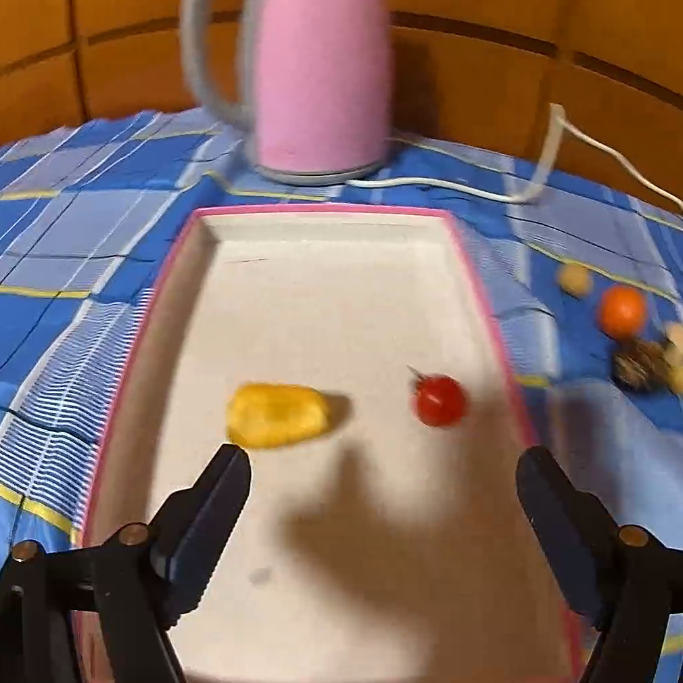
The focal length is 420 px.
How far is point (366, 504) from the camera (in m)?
0.173
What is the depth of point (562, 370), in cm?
22.4
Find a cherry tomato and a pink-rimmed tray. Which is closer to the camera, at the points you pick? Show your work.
Cherry tomato: at (439, 399), depth ≈ 19.1 cm
Pink-rimmed tray: at (473, 278), depth ≈ 24.9 cm
Depths: 19.1 < 24.9
Answer: cherry tomato
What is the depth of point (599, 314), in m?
0.271
